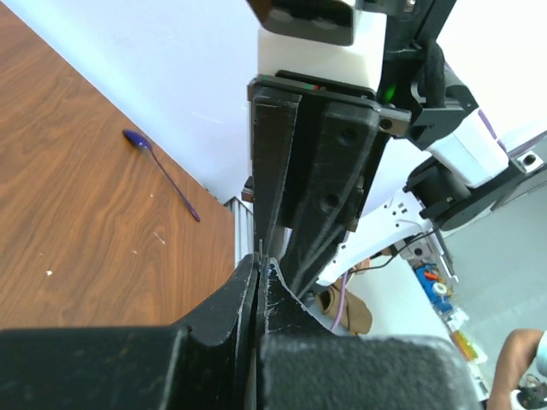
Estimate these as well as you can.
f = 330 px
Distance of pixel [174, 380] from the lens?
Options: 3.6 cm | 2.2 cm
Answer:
3.6 cm
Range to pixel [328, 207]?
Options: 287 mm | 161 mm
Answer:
161 mm
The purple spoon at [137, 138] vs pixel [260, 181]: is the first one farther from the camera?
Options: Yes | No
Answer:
Yes
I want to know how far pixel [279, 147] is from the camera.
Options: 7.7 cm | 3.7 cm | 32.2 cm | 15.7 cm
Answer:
15.7 cm
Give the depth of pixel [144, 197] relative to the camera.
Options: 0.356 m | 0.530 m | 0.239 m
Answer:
0.530 m
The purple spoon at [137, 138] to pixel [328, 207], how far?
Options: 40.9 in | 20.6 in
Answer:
20.6 in
